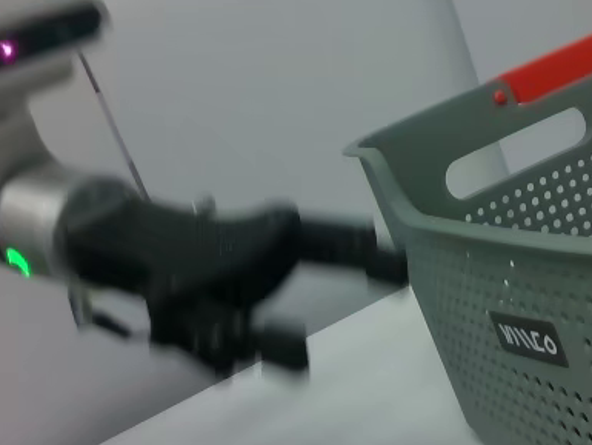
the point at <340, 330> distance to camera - 34 in.
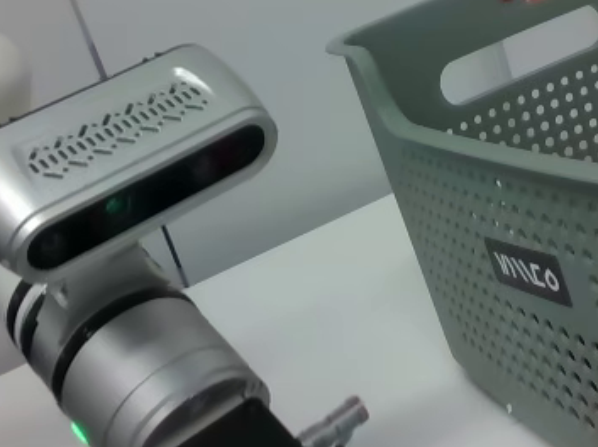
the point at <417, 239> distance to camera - 21 in.
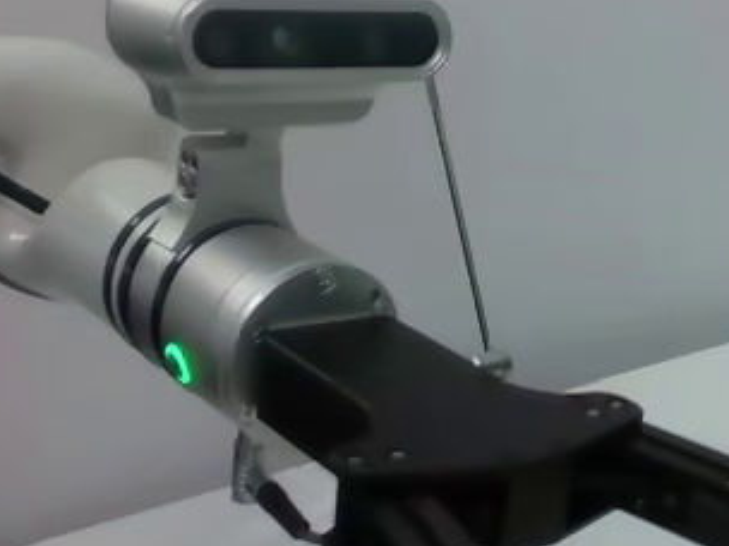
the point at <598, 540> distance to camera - 23 in.
